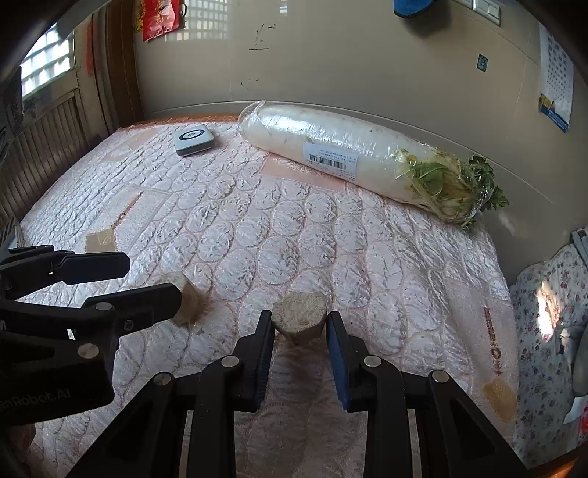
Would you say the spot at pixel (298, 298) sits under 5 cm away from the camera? No
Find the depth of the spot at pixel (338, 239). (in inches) 7.2 in
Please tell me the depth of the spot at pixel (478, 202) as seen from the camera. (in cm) 16.4 cm
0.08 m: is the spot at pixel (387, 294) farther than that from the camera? Yes
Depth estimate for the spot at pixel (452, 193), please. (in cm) 16.7 cm
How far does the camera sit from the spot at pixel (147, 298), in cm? 8.8 cm
